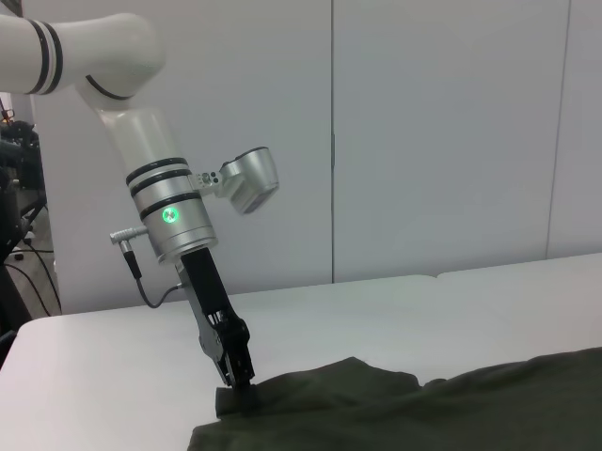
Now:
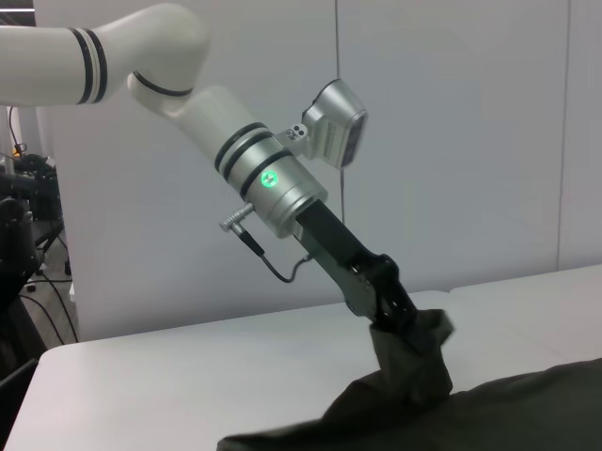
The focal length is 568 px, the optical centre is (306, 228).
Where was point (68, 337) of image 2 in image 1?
[53, 307]
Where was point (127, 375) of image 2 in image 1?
[106, 350]
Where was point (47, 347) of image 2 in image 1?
[31, 316]
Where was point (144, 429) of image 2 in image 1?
[120, 406]
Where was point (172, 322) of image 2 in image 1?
[155, 298]
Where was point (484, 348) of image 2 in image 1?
[468, 334]
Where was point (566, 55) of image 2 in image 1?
[566, 41]
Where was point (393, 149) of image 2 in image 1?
[386, 130]
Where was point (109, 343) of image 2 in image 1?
[90, 317]
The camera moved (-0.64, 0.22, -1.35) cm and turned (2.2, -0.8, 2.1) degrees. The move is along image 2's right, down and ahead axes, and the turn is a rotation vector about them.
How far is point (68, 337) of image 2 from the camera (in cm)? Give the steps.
Same point in image 1: (53, 307)
Lens distortion: small
Without the rotation = (53, 307) rotated by (-2.2, 0.8, -2.1) degrees = (64, 338)
Disparity in x = 64 - 68 = -4 px, too small to triangulate
Depth by eye ≈ 211.4 cm
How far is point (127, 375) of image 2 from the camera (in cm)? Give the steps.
Same point in image 1: (106, 350)
Lens distortion: small
Without the rotation = (106, 350) rotated by (-2.2, 0.8, -2.1) degrees = (118, 380)
Disparity in x = 118 - 127 = -9 px, too small to triangulate
Depth by eye ≈ 68.5 cm
